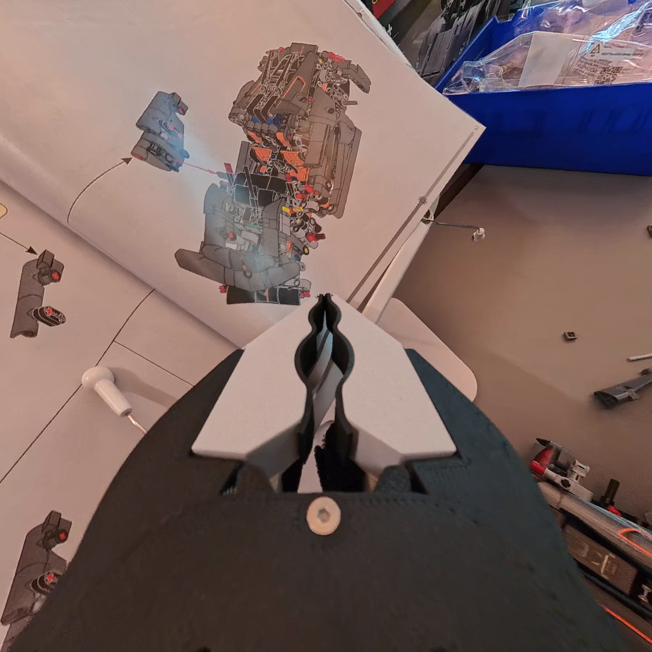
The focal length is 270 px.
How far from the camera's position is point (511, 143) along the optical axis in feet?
1.228

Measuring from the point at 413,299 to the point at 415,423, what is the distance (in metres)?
0.304

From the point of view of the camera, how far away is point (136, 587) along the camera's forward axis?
0.135ft

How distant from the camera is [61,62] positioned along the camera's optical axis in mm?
119

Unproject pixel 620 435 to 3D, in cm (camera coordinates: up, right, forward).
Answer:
(-9.1, 24.3, 22.6)

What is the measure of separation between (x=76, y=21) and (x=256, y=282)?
14.5 cm

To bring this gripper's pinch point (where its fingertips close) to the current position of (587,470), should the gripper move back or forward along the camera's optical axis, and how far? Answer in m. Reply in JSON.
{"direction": "forward", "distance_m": 0.041}

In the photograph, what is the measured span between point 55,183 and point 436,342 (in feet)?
1.051

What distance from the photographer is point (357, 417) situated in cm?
7.2

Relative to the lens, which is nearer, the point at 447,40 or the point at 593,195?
the point at 593,195

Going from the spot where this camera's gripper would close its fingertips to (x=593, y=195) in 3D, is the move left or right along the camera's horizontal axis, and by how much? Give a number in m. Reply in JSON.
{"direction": "right", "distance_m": 0.328}

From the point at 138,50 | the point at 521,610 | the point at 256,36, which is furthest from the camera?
the point at 256,36

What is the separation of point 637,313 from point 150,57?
425mm

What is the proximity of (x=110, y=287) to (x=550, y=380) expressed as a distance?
1.138 feet

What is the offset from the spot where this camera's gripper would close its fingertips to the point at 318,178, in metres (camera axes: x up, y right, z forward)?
(0.071, -0.005, 0.009)

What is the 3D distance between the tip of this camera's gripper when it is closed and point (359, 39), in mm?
191

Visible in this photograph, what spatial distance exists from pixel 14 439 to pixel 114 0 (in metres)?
0.211

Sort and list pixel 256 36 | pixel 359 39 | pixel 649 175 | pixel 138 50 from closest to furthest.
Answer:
pixel 138 50 < pixel 256 36 < pixel 359 39 < pixel 649 175

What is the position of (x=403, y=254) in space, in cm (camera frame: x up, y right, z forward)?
(4.4, 4.7, 16.8)

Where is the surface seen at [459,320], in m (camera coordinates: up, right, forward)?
(0.007, 0.156, 0.319)

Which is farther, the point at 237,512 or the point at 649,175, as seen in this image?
the point at 649,175

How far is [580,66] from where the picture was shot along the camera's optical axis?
0.957ft

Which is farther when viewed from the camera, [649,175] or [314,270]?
[649,175]

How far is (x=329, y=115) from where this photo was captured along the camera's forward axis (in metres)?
0.172

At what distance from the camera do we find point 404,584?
41 millimetres

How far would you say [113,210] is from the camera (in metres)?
0.120

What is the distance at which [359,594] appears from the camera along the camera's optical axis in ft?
0.133
